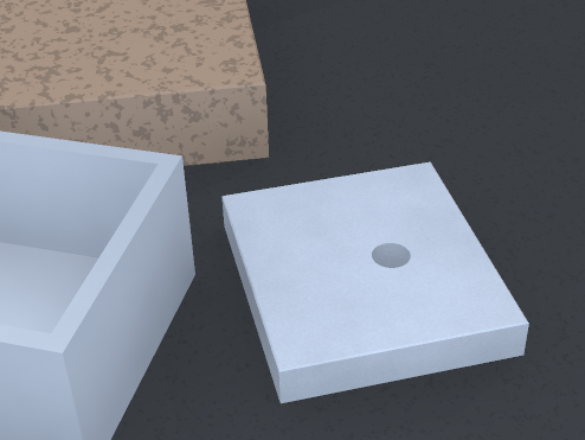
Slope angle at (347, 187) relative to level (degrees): 0
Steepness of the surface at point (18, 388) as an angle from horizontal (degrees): 90
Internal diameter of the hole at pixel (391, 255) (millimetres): 12
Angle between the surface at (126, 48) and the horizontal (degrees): 0
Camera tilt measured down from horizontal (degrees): 38
